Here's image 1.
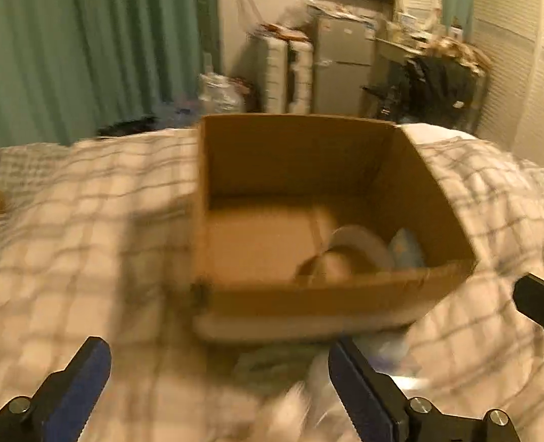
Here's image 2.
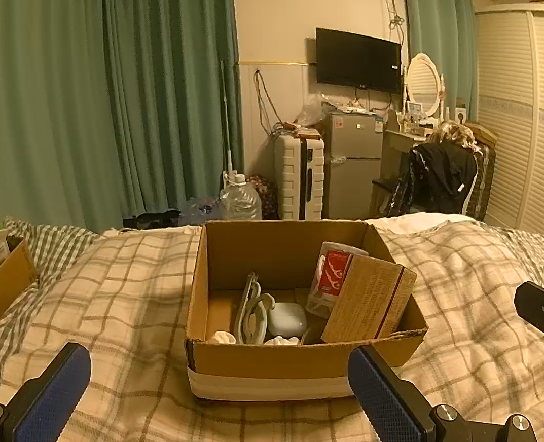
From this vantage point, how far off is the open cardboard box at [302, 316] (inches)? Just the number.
14.3

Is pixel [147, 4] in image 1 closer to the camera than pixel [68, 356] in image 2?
No

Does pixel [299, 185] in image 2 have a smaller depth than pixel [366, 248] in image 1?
No

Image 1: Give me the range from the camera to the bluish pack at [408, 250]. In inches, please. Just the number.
11.0

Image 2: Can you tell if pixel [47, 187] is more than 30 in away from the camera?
Yes

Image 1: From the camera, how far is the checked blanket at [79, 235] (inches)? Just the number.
10.9

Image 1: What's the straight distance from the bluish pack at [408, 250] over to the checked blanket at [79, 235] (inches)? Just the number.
12.9

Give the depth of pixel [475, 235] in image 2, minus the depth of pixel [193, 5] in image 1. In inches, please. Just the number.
-48.2

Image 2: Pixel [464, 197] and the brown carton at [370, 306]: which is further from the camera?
pixel [464, 197]

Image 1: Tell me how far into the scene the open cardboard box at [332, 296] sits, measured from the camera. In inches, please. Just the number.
7.4

